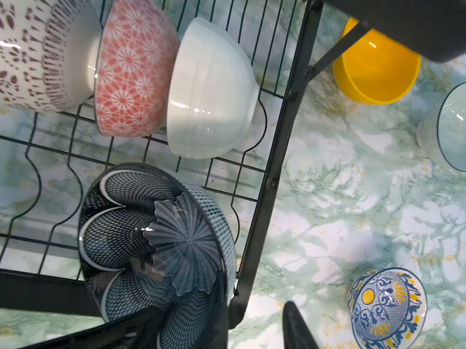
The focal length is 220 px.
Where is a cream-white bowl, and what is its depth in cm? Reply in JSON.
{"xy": [214, 88], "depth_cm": 16.7}
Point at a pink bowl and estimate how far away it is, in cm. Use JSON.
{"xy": [138, 49], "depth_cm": 15.2}
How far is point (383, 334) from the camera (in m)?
0.323
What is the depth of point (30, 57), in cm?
15.0
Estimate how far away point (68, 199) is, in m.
0.244
